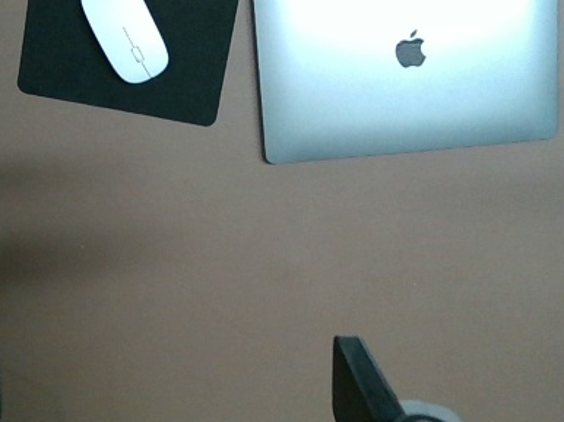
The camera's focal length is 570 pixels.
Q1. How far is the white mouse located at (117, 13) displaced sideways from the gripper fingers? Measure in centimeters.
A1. left 7.5

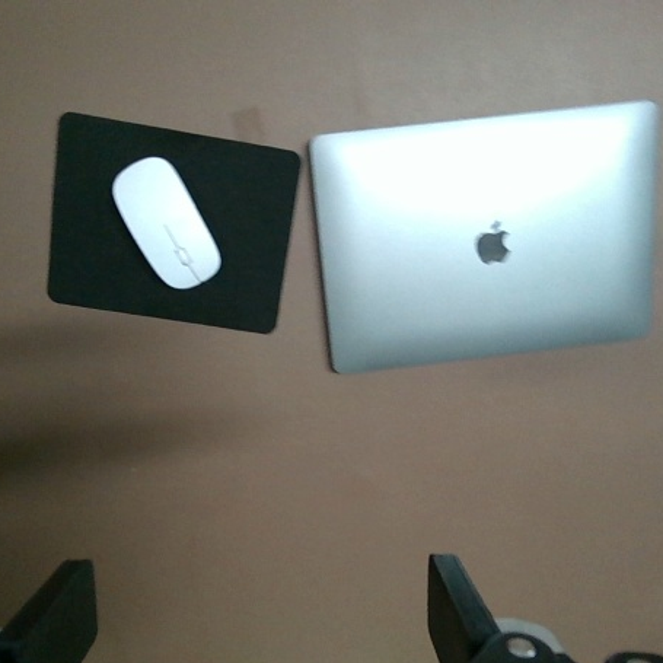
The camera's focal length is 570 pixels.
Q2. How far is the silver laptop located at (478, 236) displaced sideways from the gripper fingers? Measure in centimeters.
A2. right 16.8

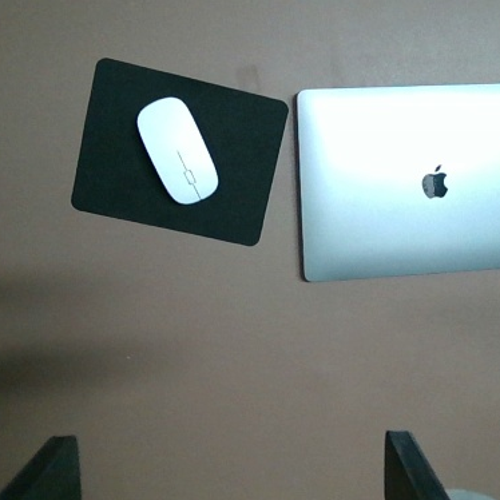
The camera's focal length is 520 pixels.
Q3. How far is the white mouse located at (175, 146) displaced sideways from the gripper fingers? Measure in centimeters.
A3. left 8.5

